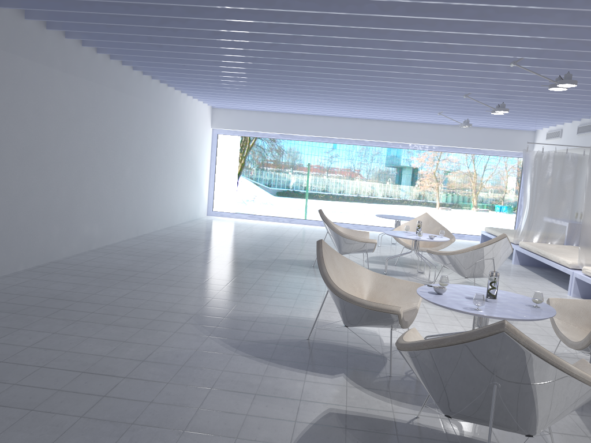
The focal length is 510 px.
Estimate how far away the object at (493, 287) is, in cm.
318.3
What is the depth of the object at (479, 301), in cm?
294.1
